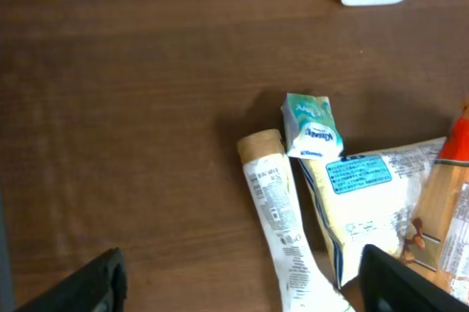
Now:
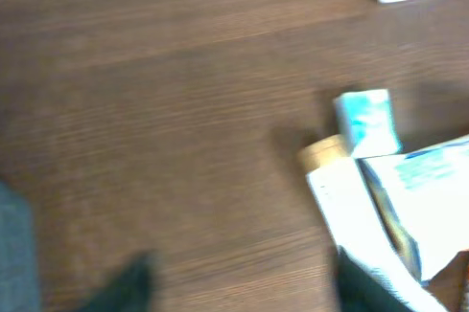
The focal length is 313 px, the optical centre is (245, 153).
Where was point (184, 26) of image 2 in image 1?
[142, 7]
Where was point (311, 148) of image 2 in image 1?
[247, 140]
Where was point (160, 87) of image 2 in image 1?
[109, 65]
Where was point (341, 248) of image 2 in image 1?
[269, 244]
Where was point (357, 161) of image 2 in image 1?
[292, 158]
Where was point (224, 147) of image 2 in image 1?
[166, 132]
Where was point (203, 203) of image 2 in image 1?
[138, 186]
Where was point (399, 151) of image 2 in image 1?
[340, 154]
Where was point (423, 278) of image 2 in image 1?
[342, 281]
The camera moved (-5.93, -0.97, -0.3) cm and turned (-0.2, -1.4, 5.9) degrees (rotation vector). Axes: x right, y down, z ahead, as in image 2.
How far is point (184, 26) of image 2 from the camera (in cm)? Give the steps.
Same point in image 1: (142, 7)
Lens distortion: small
With the camera's turn undone = (142, 7) rotated by (0.2, 1.4, -5.9) degrees = (136, 18)
Parallax in x = 136 - 184 = -48 px
Pixels from centre = 136 - 245 = -109 px
Depth = (focal length * move right - pixels from centre * move ahead) / parallax = (313 * (-5.93) - (-109) * (-0.3)) / (-48) = (-1856.09 - 32.7) / (-48) = -1888.79 / (-48) = 39.3 cm
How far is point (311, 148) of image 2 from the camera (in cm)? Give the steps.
Same point in image 1: (247, 140)
Lens distortion: small
With the camera's turn undone = (247, 140) rotated by (0.2, 1.4, -5.9) degrees = (253, 138)
Parallax in x = 253 - 311 = -58 px
Pixels from centre = 253 - 245 = 8 px
Depth = (focal length * move right - pixels from centre * move ahead) / parallax = (313 * (-5.93) - 8 * (-0.3)) / (-58) = (-1856.09 - (-2.4)) / (-58) = -1853.69 / (-58) = 32.0 cm
